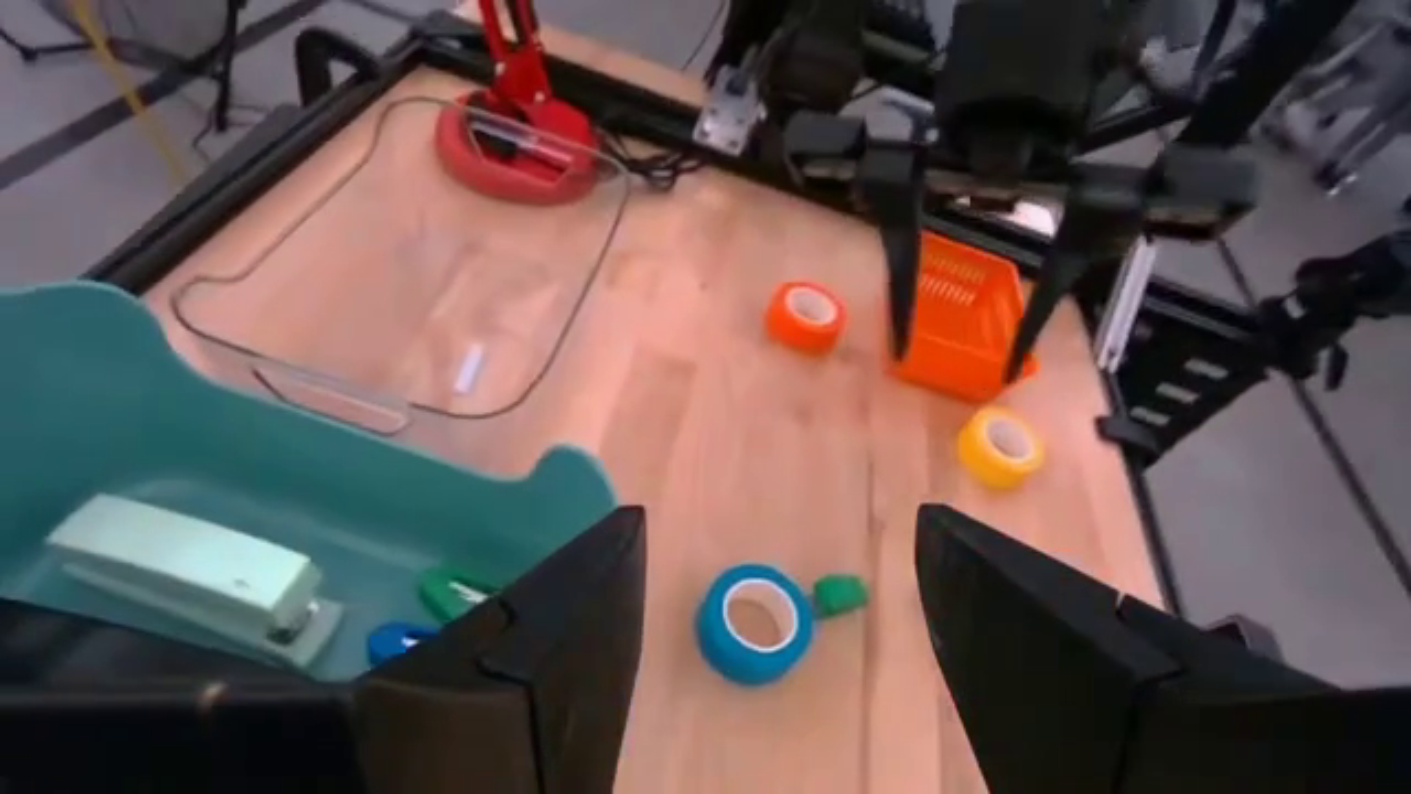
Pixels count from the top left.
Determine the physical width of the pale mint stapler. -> 4.4 centimetres
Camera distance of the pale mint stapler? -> 30.0 centimetres
